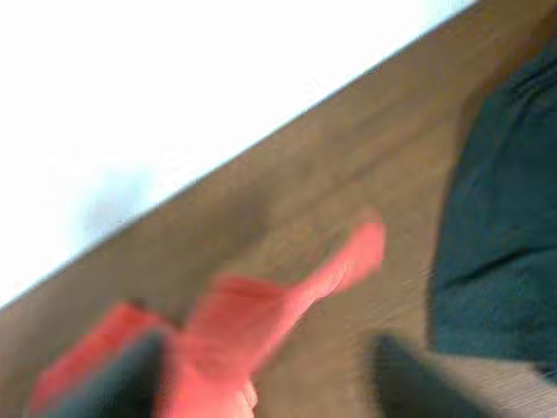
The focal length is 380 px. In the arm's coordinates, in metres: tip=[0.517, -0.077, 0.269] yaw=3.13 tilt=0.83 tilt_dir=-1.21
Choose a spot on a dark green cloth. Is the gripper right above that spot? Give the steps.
Dark green cloth: at (537, 279)
Where the gripper would land: (381, 341)
Error right in the image: about 0.126 m
Error up in the image: about 0.048 m
Image right, in the arm's axes = (cos(yaw), sin(yaw)) = (cos(3.13), sin(3.13)) = (-1.000, 0.012)
Image up, in the arm's axes = (-sin(yaw), cos(yaw)) = (-0.012, -1.000)
Move = error right * image right + error up * image up = 0.126 * (-1.000, 0.012) + 0.048 * (-0.012, -1.000) = (-0.127, -0.046) m
Goal = tip + move = (0.517, -0.077) + (-0.127, -0.046) = (0.390, -0.123) m
Length of the move = sqrt((-0.127)^2 + (-0.046)^2) = 0.135 m
Lined up (within 0.02 m)? 0.135 >= 0.02, so no
